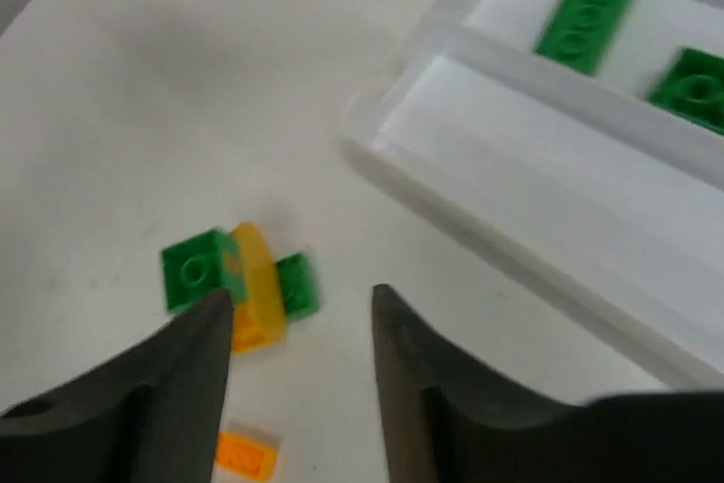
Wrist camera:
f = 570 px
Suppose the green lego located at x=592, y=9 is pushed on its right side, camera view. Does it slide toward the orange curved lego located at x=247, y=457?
yes
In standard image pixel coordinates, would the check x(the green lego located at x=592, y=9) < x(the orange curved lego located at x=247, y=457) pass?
no
